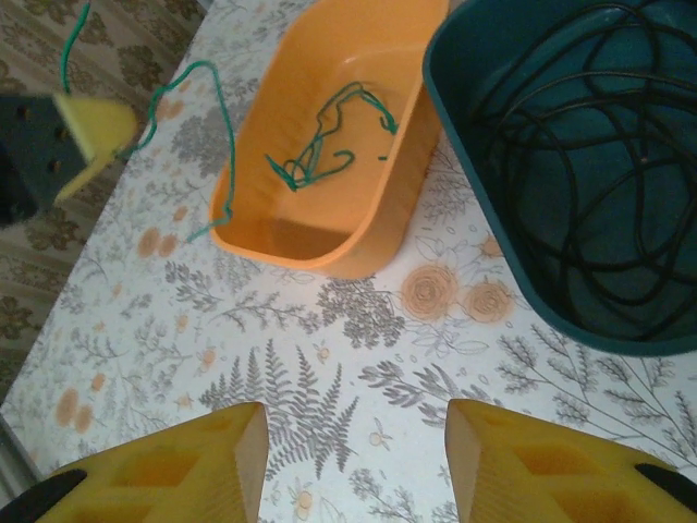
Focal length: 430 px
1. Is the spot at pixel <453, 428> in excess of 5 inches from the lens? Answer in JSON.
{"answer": false}
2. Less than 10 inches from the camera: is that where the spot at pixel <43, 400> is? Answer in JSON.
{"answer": false}
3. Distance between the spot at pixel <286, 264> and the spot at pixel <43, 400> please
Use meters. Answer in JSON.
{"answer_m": 0.421}
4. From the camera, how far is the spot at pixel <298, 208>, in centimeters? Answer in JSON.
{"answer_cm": 38.4}
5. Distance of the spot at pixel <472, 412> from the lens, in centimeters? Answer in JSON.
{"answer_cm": 8.2}
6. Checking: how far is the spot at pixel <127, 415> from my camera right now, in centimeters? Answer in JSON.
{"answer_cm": 41.0}
